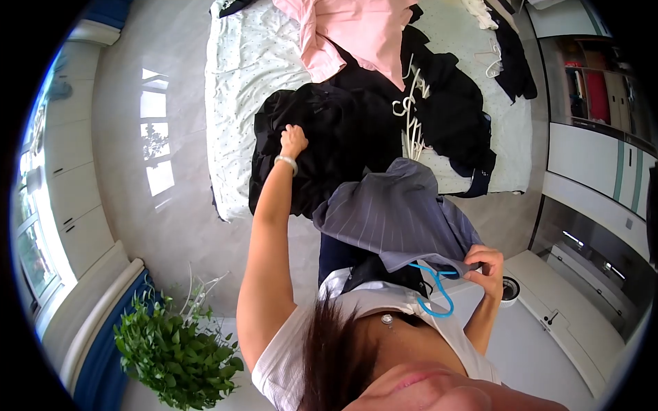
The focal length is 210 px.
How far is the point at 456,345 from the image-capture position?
0.196 meters

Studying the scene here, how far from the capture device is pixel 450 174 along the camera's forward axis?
2.811ft

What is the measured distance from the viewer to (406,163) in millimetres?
775

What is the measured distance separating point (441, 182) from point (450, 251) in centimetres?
57.9

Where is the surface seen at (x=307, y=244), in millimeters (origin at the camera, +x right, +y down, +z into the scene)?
(-141, 252, 1347)

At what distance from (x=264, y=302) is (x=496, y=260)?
1.248 feet

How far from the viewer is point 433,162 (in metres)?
0.839

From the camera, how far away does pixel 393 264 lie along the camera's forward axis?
31.8 cm

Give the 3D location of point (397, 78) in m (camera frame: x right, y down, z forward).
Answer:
(0.238, -0.457, 0.631)

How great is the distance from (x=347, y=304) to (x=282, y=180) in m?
0.306

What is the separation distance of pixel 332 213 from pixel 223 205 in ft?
1.857

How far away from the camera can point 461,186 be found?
34.65 inches

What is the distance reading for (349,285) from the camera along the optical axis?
51.7 centimetres

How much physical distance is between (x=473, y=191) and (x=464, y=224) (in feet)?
1.937

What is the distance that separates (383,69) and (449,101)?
0.356m

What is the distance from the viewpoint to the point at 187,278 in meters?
1.312

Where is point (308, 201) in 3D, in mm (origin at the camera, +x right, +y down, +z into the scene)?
(-74, -13, 777)

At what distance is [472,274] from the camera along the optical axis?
11.74 inches
